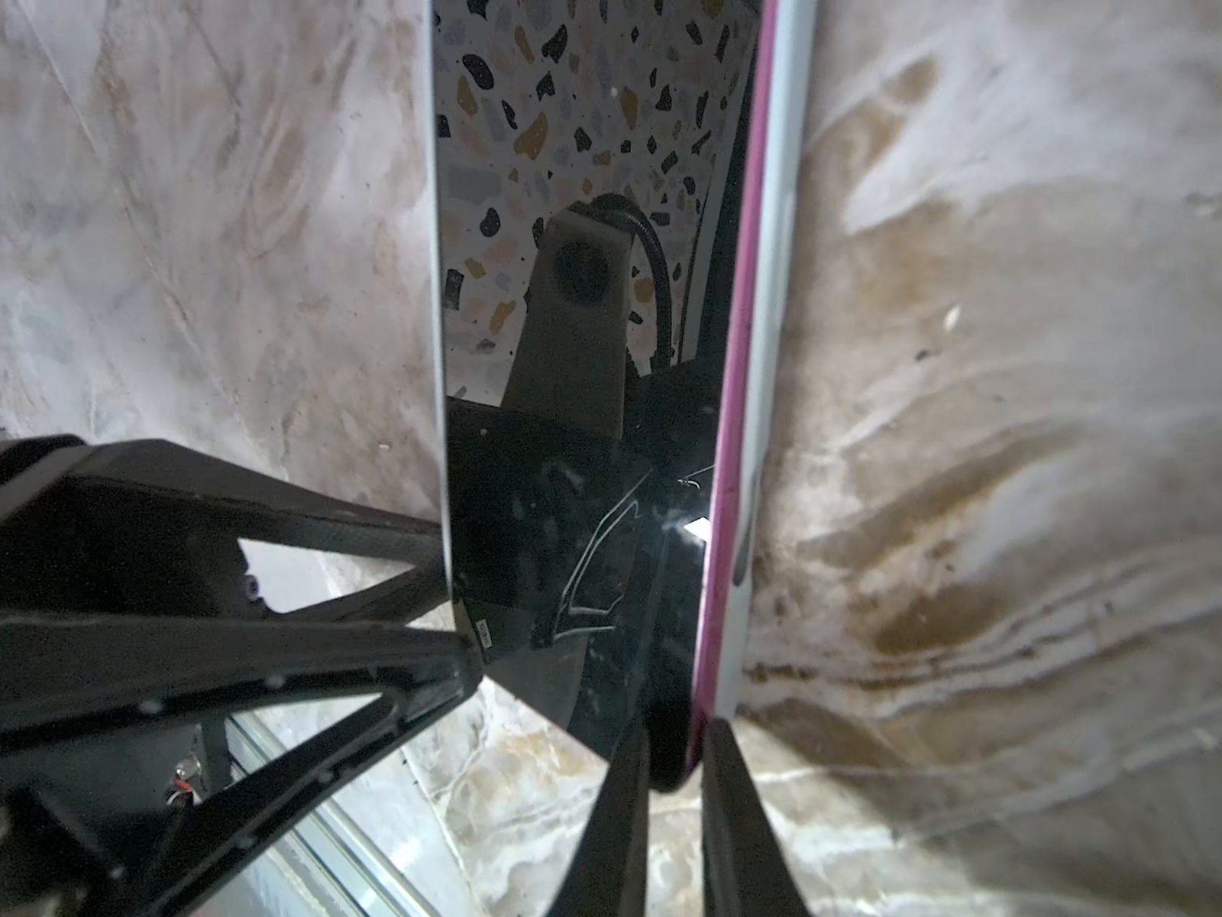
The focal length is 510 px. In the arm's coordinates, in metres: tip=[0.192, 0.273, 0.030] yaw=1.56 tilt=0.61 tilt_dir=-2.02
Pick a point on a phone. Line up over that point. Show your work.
Phone: pixel (619, 147)
Going straight down, the gripper lands at: (685, 732)
Gap right in the picture ≈ -0.016 m
Gap up in the picture ≈ 0.099 m
Picture right, in the arm's axes = (cos(yaw), sin(yaw)) = (cos(1.56), sin(1.56)) = (0.011, 1.000)
Picture up, in the arm's axes = (-sin(yaw), cos(yaw)) = (-1.000, 0.011)
Move = gap right × picture right + gap up × picture up = -0.016 × (0.011, 1.000) + 0.099 × (-1.000, 0.011) = (-0.099, -0.015) m
Target = tip + move = (0.192, 0.273) + (-0.099, -0.015) = (0.093, 0.258) m
Distance to move = √((-0.099)² + (-0.015)²) = 0.100 m
Lined up already (within 0.02 m)? 0.100 ≥ 0.02, so no
